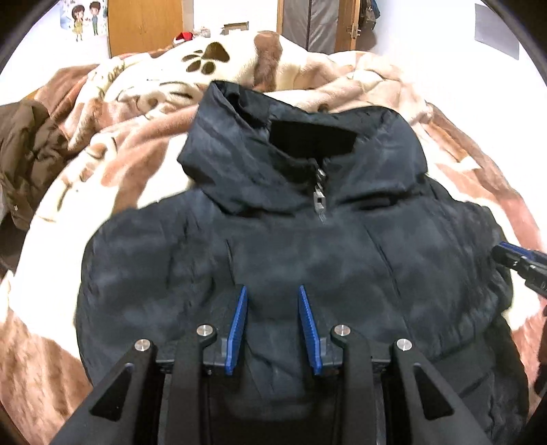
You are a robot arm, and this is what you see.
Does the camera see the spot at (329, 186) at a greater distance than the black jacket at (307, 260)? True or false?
True.
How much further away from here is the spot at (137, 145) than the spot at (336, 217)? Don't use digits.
One hundred forty-seven millimetres.
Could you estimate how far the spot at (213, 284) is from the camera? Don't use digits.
One hundred thirty-seven millimetres.
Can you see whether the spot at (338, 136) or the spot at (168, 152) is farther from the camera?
The spot at (168, 152).
